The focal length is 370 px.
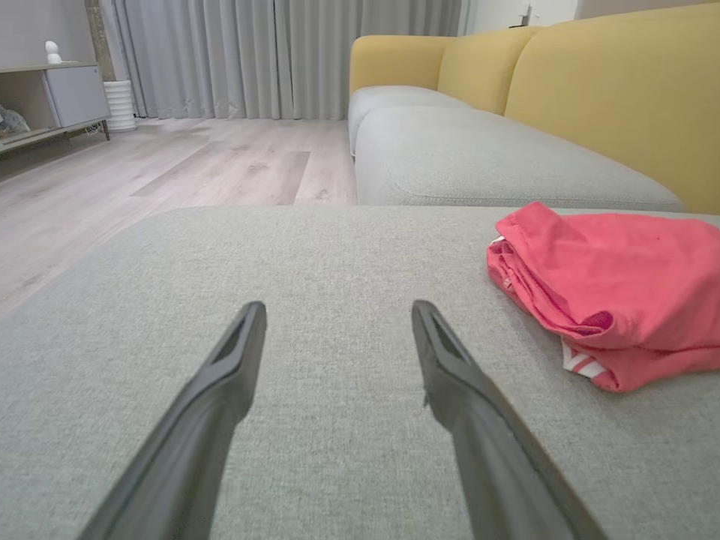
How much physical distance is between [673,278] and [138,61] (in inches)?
160.07

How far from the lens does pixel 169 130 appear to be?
2848 millimetres

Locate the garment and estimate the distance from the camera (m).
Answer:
[637,286], 0.237 m

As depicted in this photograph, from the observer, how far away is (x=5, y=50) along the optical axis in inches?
76.04

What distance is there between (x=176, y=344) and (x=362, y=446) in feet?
0.440

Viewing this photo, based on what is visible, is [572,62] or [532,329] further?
[572,62]

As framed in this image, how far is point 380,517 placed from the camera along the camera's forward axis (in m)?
0.149

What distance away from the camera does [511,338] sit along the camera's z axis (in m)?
0.237

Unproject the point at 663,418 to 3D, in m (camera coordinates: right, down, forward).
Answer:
(0.159, 0.078, 0.191)

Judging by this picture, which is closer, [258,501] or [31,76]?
[258,501]

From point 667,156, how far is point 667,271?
0.721 metres

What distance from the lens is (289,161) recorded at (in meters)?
2.104

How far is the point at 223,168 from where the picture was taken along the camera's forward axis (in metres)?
1.944

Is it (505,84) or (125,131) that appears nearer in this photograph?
(505,84)

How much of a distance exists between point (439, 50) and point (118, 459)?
2.874m

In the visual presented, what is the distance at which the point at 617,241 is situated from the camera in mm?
281

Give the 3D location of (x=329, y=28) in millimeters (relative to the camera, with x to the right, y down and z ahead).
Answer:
(-261, -2059, 3168)

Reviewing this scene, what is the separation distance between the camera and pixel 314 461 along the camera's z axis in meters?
0.167
